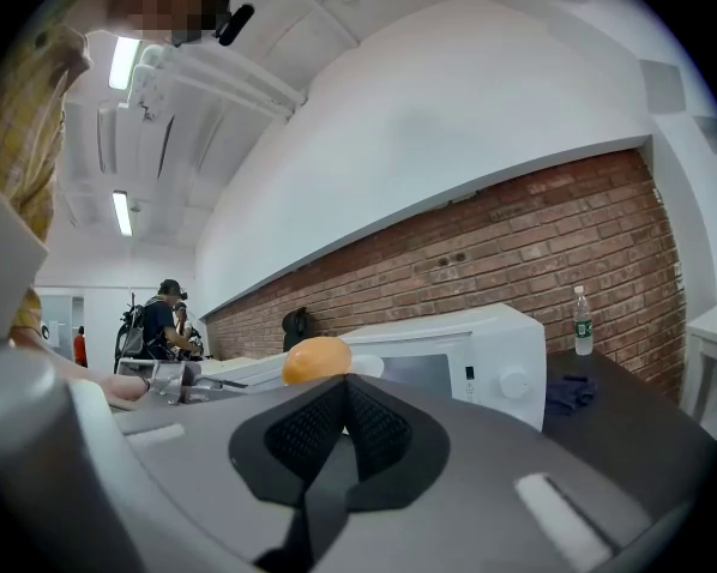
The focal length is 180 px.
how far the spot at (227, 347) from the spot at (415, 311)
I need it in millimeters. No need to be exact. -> Measured in 3D, the distance from the spot at (227, 347) to the spot at (415, 311) is 2756 millimeters.
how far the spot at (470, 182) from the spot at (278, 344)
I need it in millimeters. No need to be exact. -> Measured in 3D, the distance from the spot at (470, 182) to the spot at (278, 344) is 1602 millimeters.
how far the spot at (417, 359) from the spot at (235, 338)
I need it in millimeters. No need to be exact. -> Measured in 3D, the distance from the spot at (417, 359) to the spot at (235, 338) is 2419 millimeters.
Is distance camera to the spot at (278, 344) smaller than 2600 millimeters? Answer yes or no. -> yes
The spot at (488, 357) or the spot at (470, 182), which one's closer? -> The nearer to the camera, of the spot at (470, 182) and the spot at (488, 357), is the spot at (488, 357).
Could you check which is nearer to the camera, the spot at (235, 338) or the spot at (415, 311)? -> Depth-wise, of the spot at (235, 338) and the spot at (415, 311), the nearer is the spot at (415, 311).
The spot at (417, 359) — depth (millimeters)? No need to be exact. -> The spot at (417, 359) is at a depth of 357 millimeters.
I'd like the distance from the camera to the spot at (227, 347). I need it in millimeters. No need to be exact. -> The camera sees the spot at (227, 347) at a depth of 2241 millimeters.
